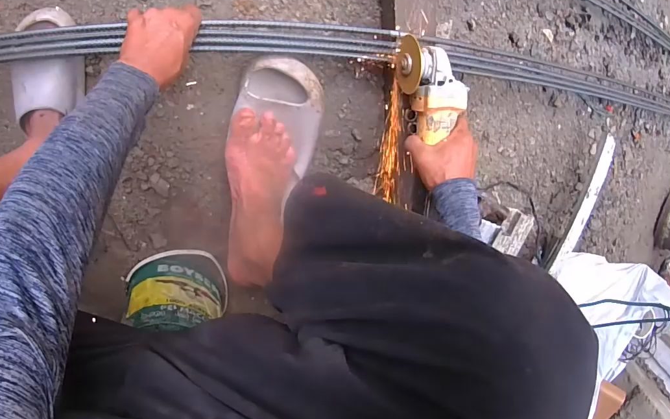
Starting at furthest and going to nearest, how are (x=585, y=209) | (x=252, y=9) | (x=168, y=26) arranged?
(x=585, y=209), (x=252, y=9), (x=168, y=26)

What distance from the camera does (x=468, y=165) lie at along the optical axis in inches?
20.52

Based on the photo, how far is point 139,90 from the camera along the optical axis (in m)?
0.332

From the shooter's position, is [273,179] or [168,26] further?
[273,179]

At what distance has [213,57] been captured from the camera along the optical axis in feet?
1.699

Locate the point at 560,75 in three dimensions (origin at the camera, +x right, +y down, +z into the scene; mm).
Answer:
(504, -277, 738)

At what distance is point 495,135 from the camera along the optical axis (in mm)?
750

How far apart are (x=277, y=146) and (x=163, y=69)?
8.48 inches

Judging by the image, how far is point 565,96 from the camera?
76.7 cm

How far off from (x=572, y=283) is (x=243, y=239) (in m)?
0.752

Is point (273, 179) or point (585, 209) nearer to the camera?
point (273, 179)

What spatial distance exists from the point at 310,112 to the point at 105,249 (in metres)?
0.415

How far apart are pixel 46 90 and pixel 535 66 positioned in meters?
0.858

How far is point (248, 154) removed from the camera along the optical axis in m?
0.532

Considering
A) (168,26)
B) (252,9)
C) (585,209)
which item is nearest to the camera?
(168,26)

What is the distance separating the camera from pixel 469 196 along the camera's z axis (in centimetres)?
50.9

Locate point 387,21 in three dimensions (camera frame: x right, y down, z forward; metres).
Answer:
(0.083, -0.274, 0.539)

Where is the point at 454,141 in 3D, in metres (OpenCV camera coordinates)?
(0.162, -0.089, 0.518)

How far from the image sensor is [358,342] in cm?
18.4

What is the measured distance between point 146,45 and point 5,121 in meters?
0.320

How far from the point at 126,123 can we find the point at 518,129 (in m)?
0.736

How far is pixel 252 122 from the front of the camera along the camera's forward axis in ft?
1.718
